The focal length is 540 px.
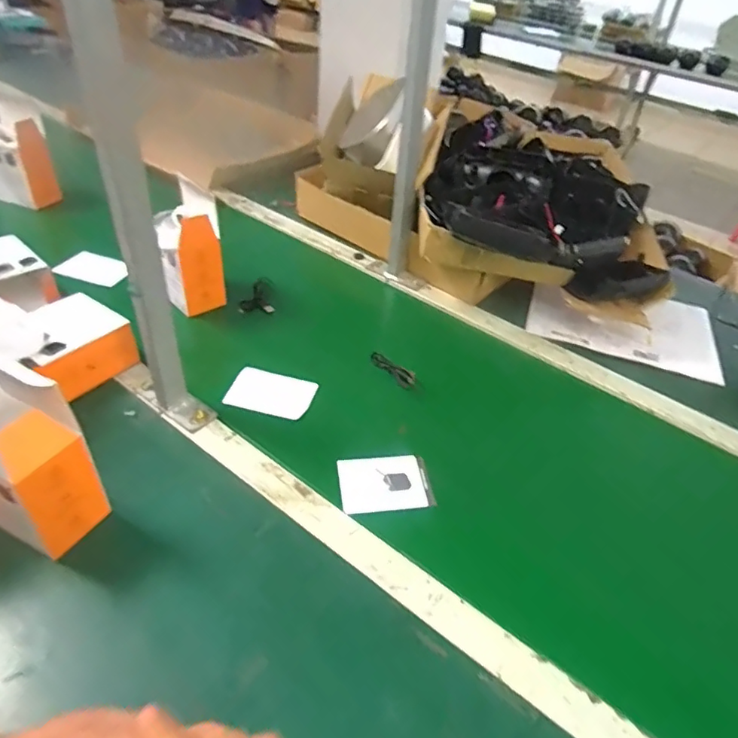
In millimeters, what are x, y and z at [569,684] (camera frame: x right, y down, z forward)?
(166, 261, 438)

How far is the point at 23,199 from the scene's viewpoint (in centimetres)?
97.5

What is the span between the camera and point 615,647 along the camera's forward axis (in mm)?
632

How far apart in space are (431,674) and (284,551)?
16.7 centimetres

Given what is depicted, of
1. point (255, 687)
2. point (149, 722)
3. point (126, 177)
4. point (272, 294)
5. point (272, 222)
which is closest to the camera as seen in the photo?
point (149, 722)

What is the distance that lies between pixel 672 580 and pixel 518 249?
463mm

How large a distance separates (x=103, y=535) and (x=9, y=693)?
0.14 m

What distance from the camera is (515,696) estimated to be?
0.43 meters

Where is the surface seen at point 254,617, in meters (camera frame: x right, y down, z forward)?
(-0.097, 0.211, 0.466)

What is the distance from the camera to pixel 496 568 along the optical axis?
75.2 cm

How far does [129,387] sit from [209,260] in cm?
19.6

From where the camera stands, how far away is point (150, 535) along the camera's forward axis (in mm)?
525

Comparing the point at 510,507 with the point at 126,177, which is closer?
the point at 126,177

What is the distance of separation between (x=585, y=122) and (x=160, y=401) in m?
2.19

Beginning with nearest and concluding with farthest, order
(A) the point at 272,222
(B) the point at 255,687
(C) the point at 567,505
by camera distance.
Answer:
(B) the point at 255,687 → (C) the point at 567,505 → (A) the point at 272,222

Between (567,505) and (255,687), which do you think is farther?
(567,505)

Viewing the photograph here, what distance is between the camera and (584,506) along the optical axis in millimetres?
734

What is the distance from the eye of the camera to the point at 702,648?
57.2 cm

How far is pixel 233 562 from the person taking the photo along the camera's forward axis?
0.51 m

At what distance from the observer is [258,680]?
1.427 ft

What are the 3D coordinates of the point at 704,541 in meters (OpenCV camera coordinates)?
(0.401, 0.205, 0.627)

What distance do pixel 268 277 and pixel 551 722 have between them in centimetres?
66.3

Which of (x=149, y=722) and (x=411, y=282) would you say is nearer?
(x=149, y=722)
